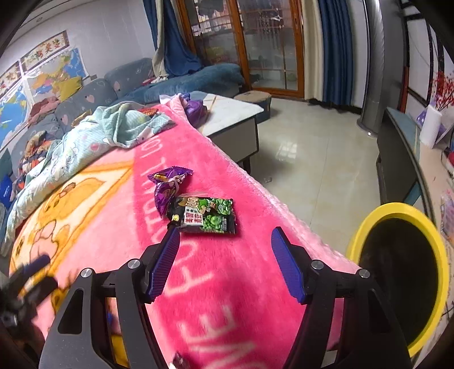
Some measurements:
Prompt: how long is the thing, the green snack wrapper at (x=196, y=214)
(Unit: inches)
Response: 2.9

